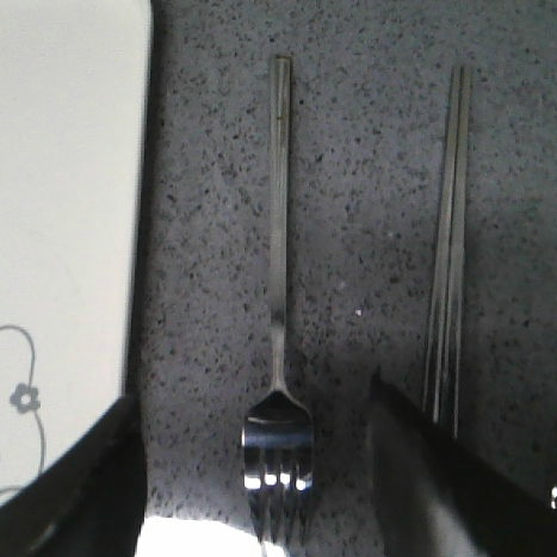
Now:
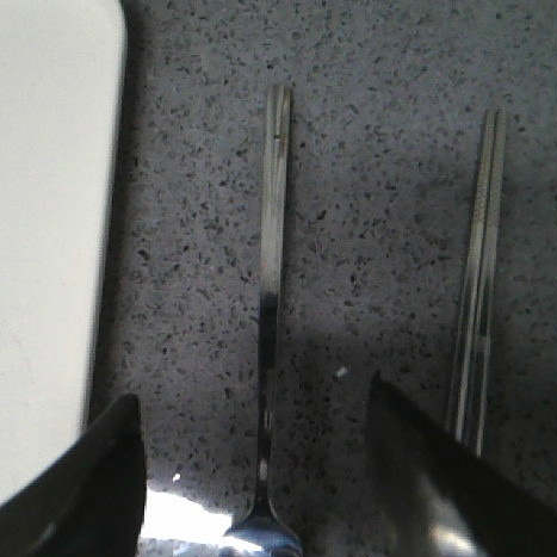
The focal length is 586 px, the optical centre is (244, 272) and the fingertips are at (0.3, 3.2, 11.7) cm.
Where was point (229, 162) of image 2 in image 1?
[240, 119]
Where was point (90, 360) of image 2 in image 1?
[130, 285]
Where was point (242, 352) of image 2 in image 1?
[257, 273]
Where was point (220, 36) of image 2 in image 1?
[229, 18]
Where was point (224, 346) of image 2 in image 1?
[242, 269]
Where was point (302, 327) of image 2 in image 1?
[307, 250]
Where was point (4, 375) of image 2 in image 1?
[57, 300]
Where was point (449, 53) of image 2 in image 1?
[420, 21]
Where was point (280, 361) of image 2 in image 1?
[289, 280]
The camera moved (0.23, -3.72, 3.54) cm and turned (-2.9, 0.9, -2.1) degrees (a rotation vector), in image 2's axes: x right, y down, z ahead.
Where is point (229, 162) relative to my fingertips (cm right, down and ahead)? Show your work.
In image 1: (240, 119)
Lens distortion: small
Corrected for the turn = (240, 119) rotated by (2.9, -0.9, 2.1) degrees = (237, 87)
Disparity in y = 87 - 162 = -75 px
Pixels from centre = 87 - 272 = -185 px
Depth = (focal length * move down - pixels from centre * move ahead) / disparity = (586 * (-3.72) - (-185) * 3.54) / (-75) = (-2179.92 - (-654.9)) / (-75) = -1525.02 / (-75) = 20.3 cm
Right of the camera = (x - centre x) * depth / focal length = (229 - 244) * 20.3 / 586 = -0.5 cm
Down from the camera = (y - centre y) * depth / focal length = (162 - 272) * 20.3 / 586 = -3.8 cm
From the fingertips = (right, down, depth) - fingertips = (-0.5, -3.8, 20.3) - (0.3, 3.2, 11.7) = (-0.8, -7.0, 8.6) cm
Between the fingers? no
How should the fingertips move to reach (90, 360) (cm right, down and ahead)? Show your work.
In image 1: (130, 285)
Lens distortion: small
Corrected for the turn = (130, 285) rotated by (2.9, -0.9, 2.1) degrees = (121, 251)
Disparity in y = 251 - 360 = -109 px
Pixels from centre = 251 - 272 = -21 px
Depth = (focal length * move down - pixels from centre * move ahead) / disparity = (586 * (-3.72) - (-21) * 3.54) / (-109) = (-2179.92 - (-74.34)) / (-109) = -2105.58 / (-109) = 19.3 cm
Right of the camera = (x - centre x) * depth / focal length = (90 - 244) * 19.3 / 586 = -5.1 cm
Down from the camera = (y - centre y) * depth / focal length = (360 - 272) * 19.3 / 586 = 2.9 cm
From the fingertips = (right, down, depth) - fingertips = (-5.1, 2.9, 19.3) - (0.3, 3.2, 11.7) = (-5.4, -0.3, 7.6) cm
Between the fingers? no
